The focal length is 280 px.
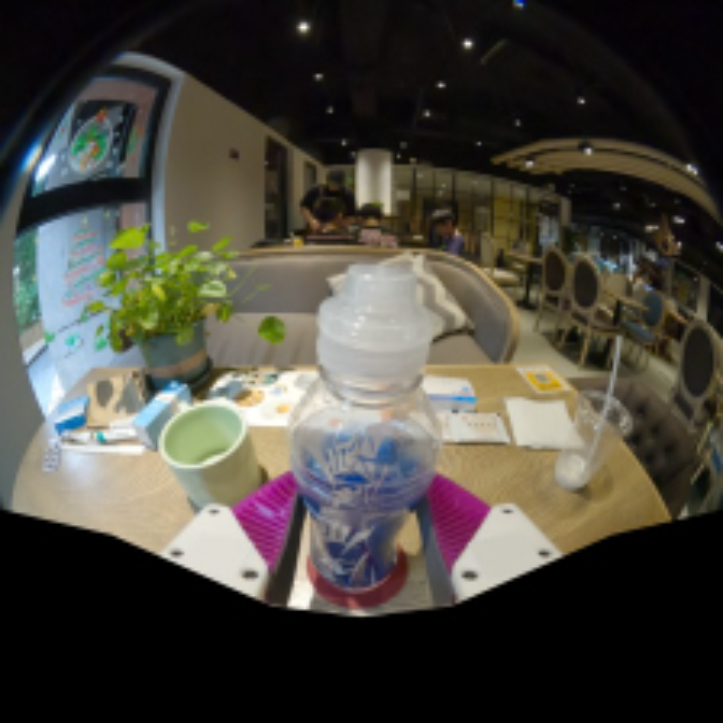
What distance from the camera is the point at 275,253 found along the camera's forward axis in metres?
1.304

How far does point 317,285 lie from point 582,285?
226.7 centimetres

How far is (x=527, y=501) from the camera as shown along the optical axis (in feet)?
0.820

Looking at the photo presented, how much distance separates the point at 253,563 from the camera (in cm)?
6.2

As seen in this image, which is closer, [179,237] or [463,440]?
[463,440]

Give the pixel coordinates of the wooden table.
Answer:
(98, 501)

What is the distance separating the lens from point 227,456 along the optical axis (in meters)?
0.218

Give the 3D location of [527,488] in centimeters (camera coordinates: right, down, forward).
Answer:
(19.6, 15.4, 26.7)

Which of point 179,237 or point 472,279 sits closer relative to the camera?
point 472,279

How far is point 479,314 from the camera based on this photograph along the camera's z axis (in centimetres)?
116.4

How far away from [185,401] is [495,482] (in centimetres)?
44.9

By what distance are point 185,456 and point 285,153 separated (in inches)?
174.31

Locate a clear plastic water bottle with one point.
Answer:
(366, 437)

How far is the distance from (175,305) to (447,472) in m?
0.439

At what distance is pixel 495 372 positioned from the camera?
512mm

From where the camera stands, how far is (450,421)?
0.384 metres

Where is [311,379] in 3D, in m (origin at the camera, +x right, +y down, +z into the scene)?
(-0.089, 0.033, 0.479)

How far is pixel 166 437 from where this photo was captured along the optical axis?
23.0 cm

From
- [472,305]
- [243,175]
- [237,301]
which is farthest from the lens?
[243,175]
